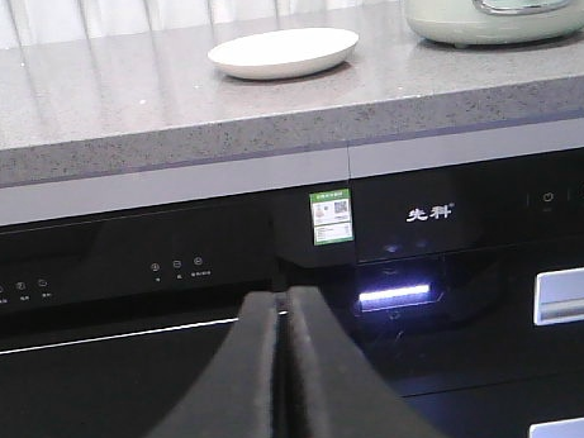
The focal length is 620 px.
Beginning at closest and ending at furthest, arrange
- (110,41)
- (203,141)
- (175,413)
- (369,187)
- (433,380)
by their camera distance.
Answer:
(175,413)
(203,141)
(369,187)
(433,380)
(110,41)

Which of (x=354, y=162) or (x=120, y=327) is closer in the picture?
(x=354, y=162)

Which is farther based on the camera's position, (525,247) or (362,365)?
(525,247)

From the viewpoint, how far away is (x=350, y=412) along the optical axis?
80 mm

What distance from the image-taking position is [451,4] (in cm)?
74.6

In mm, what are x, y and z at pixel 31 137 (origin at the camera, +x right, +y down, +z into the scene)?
(-274, -86, 662)

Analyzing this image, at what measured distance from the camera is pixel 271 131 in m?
0.648

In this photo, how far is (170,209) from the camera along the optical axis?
68.8cm

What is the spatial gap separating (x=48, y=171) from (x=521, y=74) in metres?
0.502

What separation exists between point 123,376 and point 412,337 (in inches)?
13.77

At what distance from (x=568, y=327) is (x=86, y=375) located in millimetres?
583

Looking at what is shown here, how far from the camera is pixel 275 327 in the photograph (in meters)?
0.103

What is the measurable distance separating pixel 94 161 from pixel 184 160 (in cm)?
9.1

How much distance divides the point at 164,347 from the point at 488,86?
1.509 feet

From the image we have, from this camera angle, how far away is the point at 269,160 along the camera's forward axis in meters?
0.669

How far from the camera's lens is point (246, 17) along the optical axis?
121.0cm

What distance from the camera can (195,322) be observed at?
0.728m

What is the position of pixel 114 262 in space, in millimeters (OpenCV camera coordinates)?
(-197, 49, 710)

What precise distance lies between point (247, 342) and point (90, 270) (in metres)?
0.652

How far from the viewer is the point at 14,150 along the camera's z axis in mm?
635

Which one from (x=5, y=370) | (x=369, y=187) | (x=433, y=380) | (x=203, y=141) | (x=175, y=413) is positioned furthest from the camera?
(x=433, y=380)

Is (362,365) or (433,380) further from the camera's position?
(433,380)

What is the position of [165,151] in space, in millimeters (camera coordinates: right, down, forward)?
(-131, -70, 650)
